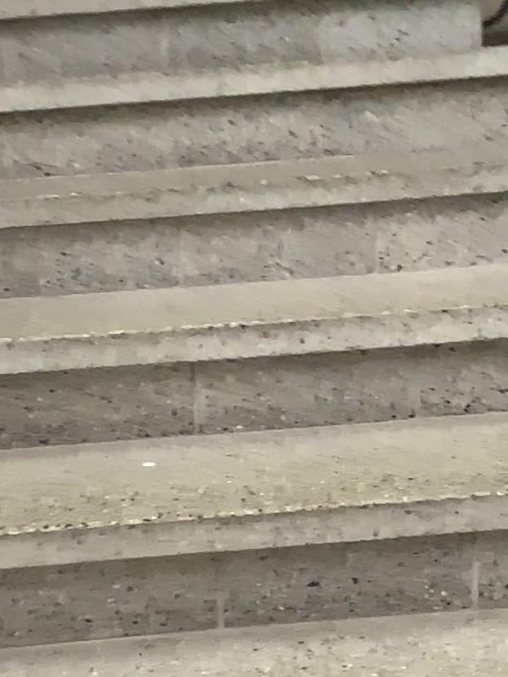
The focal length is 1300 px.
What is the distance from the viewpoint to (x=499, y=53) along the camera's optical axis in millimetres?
2371

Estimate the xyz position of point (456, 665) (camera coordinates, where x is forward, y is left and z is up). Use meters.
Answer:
(1.43, -0.22, -0.36)

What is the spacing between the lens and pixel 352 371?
1799 mm

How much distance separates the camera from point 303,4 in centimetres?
258

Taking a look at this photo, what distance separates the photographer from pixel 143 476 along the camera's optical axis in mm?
1607

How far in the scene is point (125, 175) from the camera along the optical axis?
2.10 meters

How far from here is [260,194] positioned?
2.07 metres

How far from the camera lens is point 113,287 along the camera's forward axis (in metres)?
1.94

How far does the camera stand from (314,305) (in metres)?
1.77

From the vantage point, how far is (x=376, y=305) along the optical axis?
5.82 ft

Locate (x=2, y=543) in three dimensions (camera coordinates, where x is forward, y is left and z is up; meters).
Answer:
(1.46, 0.29, -0.23)
